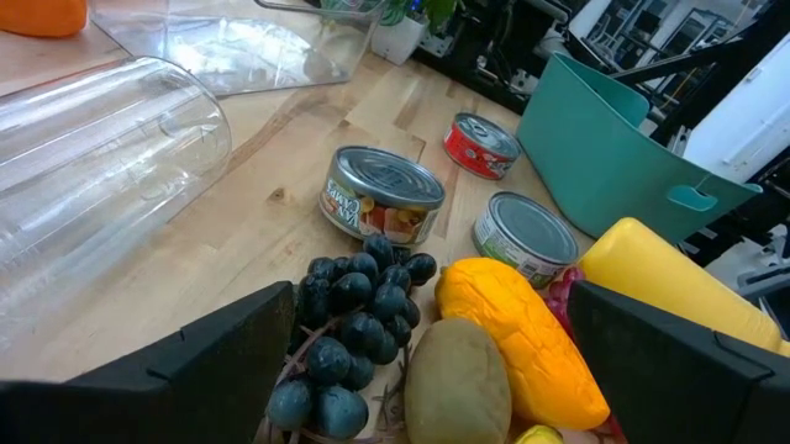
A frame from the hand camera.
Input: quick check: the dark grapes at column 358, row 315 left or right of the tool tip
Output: left
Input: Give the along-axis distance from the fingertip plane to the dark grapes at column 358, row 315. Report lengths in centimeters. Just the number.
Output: 6
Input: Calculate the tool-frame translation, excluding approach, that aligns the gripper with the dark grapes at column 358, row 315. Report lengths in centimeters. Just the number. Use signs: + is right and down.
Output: -3, 5
